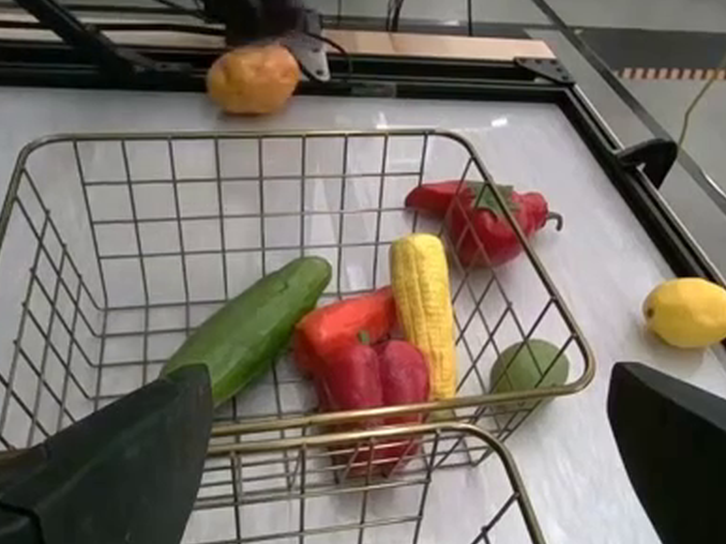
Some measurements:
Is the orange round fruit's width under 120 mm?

Yep

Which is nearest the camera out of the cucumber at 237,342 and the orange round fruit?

It's the cucumber.

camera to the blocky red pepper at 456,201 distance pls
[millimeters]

About 457 mm from the camera.

